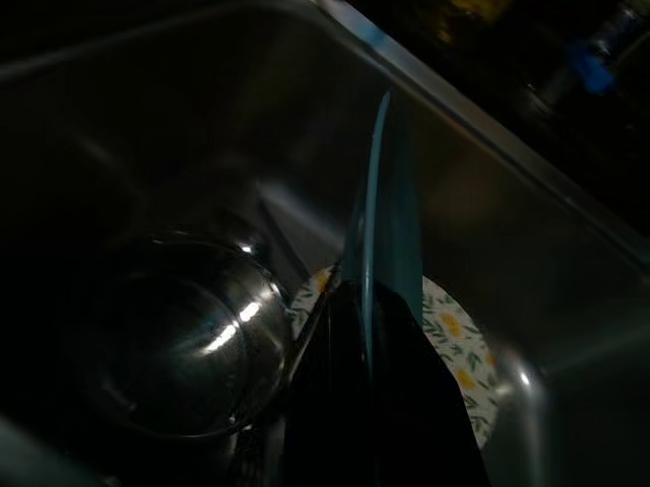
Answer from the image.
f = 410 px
Q1. Out of point (641, 320) and point (206, 20), which is closer in? Format: JSON
A1. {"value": "point (206, 20)"}

Q2. Depth reading at point (320, 175)? Use centimetres. Format: JSON
A2. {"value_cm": 42.9}

Q3. Nearer to camera: point (510, 149), or point (355, 319)? Format: JSON
A3. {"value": "point (355, 319)"}

Q4. What distance is point (243, 105) from the camera at? Use centimetres. Format: JSON
A4. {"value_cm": 35.4}

Q5. What's the z-distance of point (588, 195) from the camera? Use centimetres. Format: JSON
A5. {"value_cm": 37.3}

